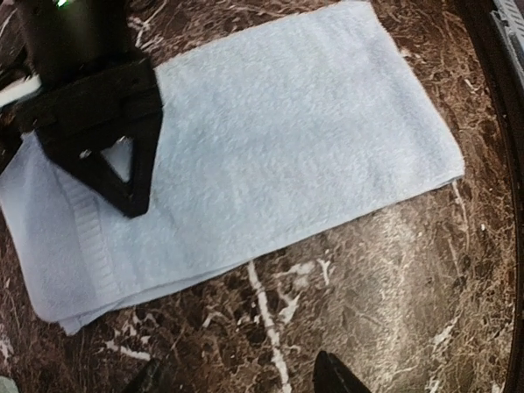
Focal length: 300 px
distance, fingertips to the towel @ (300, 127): 6 inches
